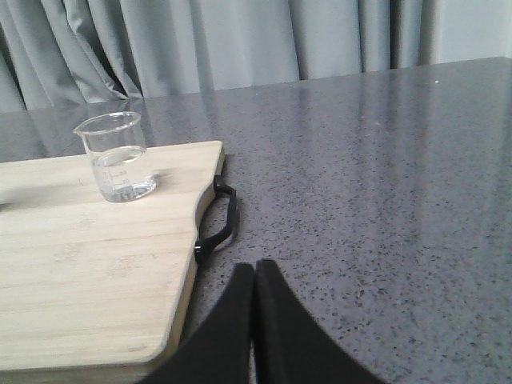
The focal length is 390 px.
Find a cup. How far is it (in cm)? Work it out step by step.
Location: (114, 143)
Edge pixels: (91, 163), (146, 150)
Size in pixels = sqrt((146 - 91)^2 + (163 - 150)^2) = 57 px
True size: about 4.3 cm
Distance = focal length * true size / size in pixels = 390 * 4.3 / 57 = 29.4 cm
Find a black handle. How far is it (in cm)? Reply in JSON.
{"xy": [205, 246], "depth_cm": 25.9}
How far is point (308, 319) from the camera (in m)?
0.083
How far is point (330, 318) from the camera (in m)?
0.211
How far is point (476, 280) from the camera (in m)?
0.222
